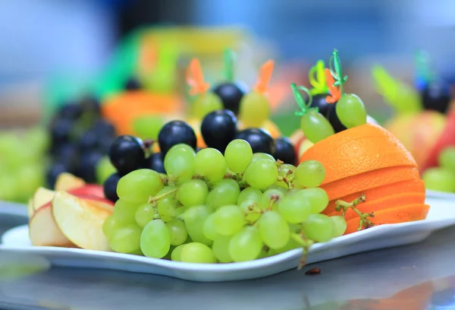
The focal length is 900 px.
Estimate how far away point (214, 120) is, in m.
0.569
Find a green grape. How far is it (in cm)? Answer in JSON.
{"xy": [139, 185], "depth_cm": 51.7}
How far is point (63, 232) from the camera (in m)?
0.542
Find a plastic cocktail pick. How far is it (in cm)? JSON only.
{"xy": [318, 78], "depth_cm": 58.7}
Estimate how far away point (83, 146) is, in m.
0.810
